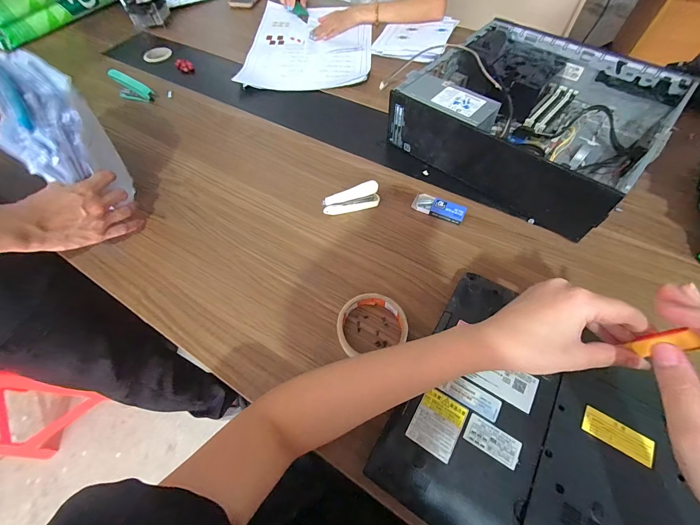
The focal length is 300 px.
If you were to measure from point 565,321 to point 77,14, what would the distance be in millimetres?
1414

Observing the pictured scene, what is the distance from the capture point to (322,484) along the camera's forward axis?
1.449ft

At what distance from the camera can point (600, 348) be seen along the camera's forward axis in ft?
0.760

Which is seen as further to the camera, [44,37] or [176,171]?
[44,37]

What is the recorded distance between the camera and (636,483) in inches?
10.66

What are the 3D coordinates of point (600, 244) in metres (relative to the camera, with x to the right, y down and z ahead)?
(0.378, -0.027, 0.454)

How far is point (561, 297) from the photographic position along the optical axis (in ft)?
0.750

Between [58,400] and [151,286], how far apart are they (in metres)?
1.121

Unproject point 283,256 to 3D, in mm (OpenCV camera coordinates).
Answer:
(-102, -9, 453)

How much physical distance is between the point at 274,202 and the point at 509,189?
1.264ft

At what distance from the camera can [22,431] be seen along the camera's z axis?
104.0 cm

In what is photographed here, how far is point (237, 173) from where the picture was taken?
1.799ft

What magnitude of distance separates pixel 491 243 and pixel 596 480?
0.286 m

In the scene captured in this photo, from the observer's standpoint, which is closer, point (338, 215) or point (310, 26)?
point (338, 215)

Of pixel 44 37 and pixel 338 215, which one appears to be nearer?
pixel 338 215

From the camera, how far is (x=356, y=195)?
1.565ft

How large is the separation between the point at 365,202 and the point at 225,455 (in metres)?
0.372

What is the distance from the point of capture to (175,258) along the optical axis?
458mm

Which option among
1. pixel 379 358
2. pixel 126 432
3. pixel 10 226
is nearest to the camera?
pixel 379 358

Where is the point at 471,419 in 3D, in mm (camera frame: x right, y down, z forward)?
(122, 159, 303)

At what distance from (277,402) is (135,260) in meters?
0.354

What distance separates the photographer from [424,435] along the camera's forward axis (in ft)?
0.976

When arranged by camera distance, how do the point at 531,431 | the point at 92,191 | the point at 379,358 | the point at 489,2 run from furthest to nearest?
the point at 489,2, the point at 92,191, the point at 531,431, the point at 379,358
